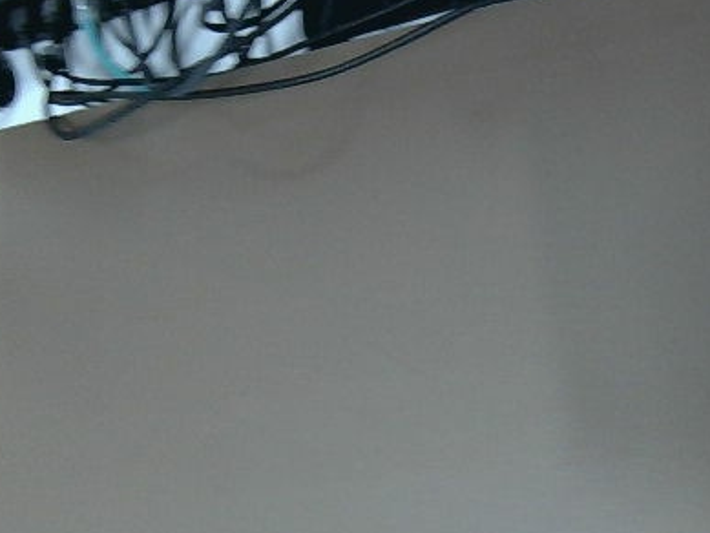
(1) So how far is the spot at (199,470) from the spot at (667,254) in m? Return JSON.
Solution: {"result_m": 0.245}
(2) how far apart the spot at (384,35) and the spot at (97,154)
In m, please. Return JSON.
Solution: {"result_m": 0.185}
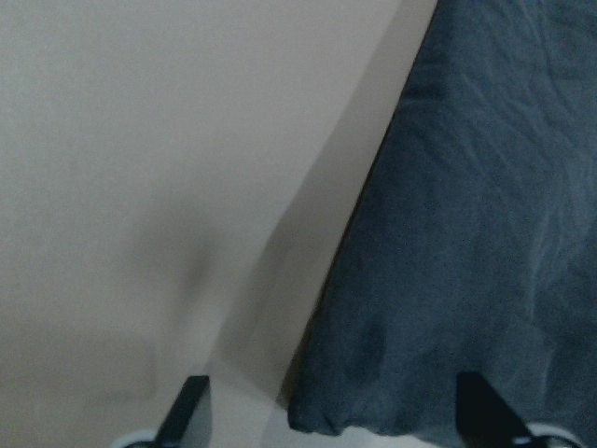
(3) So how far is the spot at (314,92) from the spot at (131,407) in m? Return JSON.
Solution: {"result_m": 0.136}
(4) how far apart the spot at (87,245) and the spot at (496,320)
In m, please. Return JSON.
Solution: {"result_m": 0.194}
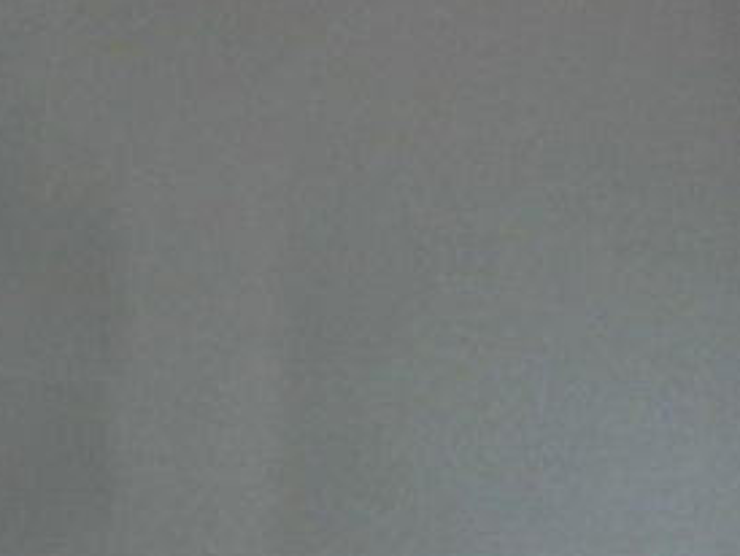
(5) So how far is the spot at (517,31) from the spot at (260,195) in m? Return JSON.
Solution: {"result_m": 0.066}
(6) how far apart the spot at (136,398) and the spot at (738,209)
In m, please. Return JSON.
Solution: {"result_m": 0.131}
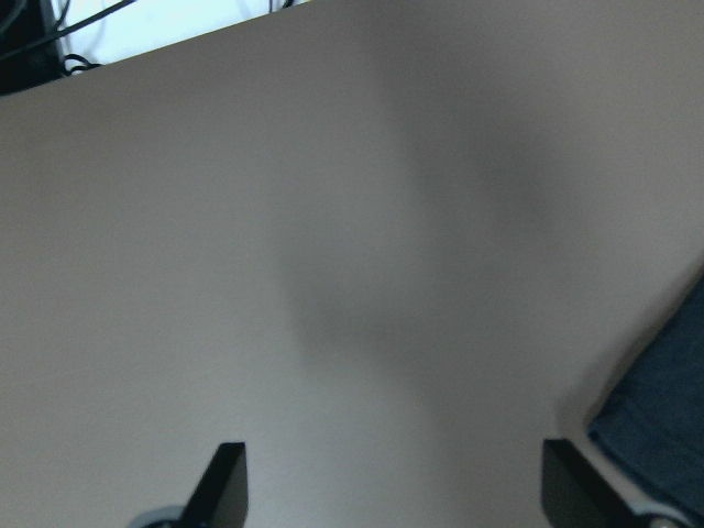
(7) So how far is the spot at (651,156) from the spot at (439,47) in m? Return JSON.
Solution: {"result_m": 0.151}
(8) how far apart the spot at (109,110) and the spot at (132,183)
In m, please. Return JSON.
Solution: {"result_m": 0.058}
